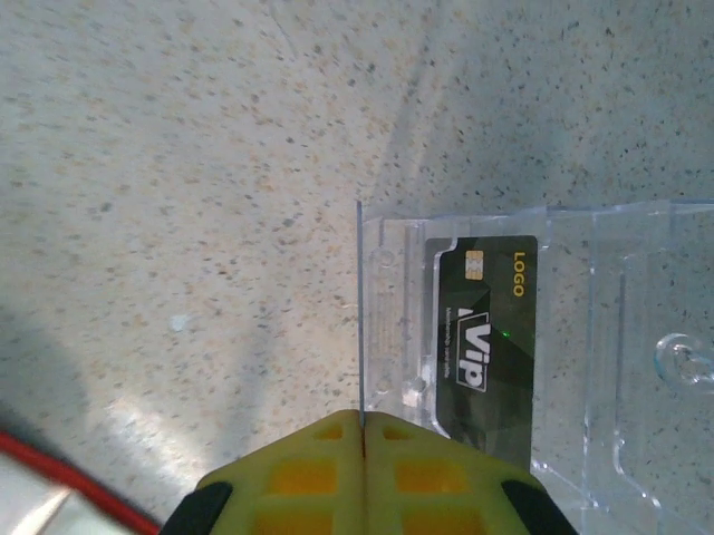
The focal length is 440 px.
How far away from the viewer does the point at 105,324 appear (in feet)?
0.674

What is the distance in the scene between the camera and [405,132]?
21.1cm

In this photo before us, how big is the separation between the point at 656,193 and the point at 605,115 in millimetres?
48

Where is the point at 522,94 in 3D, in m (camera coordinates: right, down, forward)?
(0.081, -0.088, 0.214)

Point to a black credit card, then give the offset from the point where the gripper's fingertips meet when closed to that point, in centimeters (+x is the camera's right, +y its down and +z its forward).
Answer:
(481, 324), offset (4.4, -1.5, 7.0)

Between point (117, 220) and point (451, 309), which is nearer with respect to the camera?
point (451, 309)

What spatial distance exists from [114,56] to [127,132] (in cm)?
3.5

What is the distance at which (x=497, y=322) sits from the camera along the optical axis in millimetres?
156

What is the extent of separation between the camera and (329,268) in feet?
0.693

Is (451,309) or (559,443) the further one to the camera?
(559,443)

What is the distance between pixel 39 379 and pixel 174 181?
0.114 meters

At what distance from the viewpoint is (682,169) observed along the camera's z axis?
0.724 feet

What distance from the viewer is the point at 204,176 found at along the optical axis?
0.206 meters

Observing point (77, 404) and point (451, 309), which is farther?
point (77, 404)

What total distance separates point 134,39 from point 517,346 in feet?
0.701

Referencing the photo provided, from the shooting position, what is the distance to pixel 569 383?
0.221 m

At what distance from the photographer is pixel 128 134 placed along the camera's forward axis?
0.665 feet

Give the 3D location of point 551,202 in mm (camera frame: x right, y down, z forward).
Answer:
(96, -35, 216)

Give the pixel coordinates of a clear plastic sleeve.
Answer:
(625, 334)
